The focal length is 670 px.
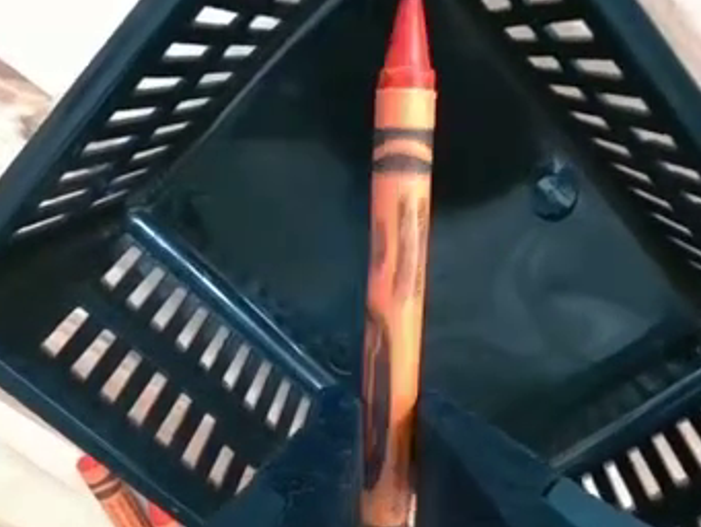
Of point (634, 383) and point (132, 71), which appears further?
point (634, 383)

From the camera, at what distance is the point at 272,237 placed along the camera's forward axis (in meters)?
0.16

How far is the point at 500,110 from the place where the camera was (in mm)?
142

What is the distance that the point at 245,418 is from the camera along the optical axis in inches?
5.79

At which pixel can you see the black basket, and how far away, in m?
(175, 202), 0.154 m

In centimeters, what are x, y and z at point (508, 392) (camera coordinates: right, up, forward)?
(4.1, -3.3, 17.1)

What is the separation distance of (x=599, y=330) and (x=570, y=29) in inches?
3.39

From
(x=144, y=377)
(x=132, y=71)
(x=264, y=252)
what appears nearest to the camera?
(x=132, y=71)

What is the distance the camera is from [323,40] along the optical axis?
0.14 m

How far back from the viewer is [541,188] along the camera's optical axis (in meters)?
0.15

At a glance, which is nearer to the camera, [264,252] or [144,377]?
[144,377]

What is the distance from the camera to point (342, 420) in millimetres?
89

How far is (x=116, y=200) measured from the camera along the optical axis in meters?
0.14

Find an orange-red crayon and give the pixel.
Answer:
(391, 285)

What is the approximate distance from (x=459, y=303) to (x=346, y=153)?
1.79 inches

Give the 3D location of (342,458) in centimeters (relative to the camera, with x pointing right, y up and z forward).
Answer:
(-0.1, -2.3, 7.8)

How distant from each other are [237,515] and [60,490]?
6.45 inches

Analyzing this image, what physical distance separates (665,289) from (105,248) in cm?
12.7

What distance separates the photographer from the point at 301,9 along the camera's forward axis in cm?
12.8
